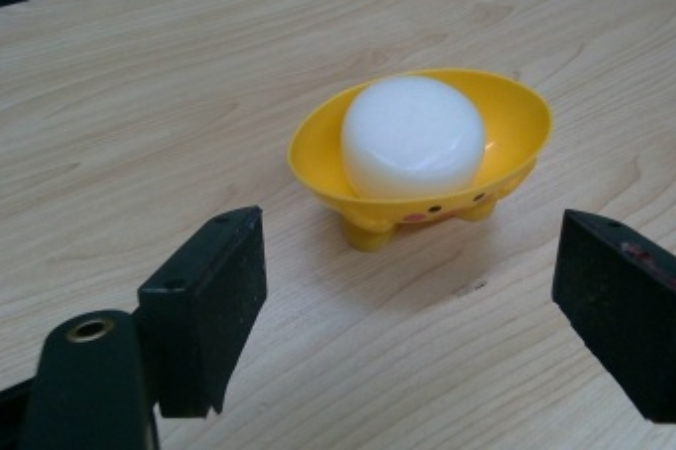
In the actual world, the yellow bowl at pixel x=513, y=122 is how far from the wooden table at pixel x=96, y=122?
Around 10 inches

I need to know which is nearer the camera, the yellow bowl or the white rounded block.
The white rounded block

Does a 1.5 inches opening suffice to grasp the white rounded block across its width?
No

the depth at the wooden table?
Around 11 inches

